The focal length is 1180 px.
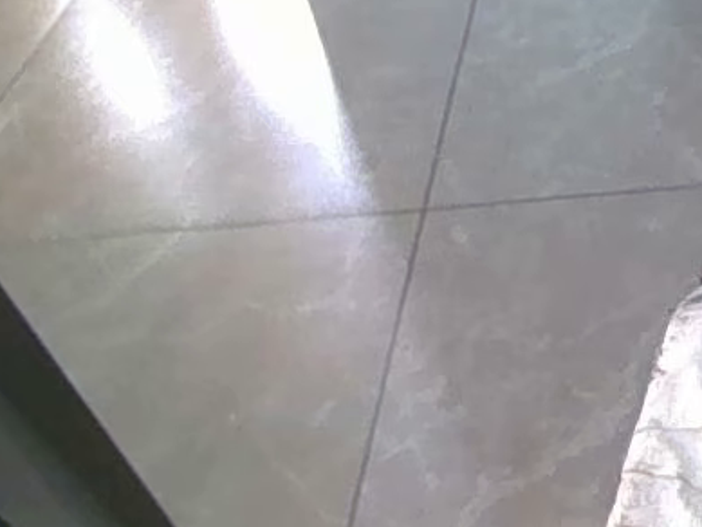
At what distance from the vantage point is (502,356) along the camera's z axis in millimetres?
1087

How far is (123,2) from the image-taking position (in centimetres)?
184.0

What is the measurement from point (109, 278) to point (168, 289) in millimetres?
74

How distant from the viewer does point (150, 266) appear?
1.332m

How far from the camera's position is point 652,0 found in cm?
151.0

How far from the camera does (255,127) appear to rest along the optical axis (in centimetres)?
150.1

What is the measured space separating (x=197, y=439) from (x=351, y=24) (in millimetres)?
723

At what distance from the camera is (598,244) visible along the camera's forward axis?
117.2 cm

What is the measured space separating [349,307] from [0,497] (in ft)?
2.364

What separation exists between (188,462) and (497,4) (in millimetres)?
795

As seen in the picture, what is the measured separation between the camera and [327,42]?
1.618m

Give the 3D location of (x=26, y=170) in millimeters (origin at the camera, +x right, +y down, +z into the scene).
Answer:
(-363, -104, 1542)

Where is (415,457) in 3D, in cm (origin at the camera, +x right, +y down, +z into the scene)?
(5.8, 16.7, 102.3)

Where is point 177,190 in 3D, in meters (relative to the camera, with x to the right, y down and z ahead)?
(-0.181, -0.079, 1.436)

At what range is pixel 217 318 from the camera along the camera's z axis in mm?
1240

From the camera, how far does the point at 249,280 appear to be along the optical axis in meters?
1.273

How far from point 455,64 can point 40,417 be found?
1.104m
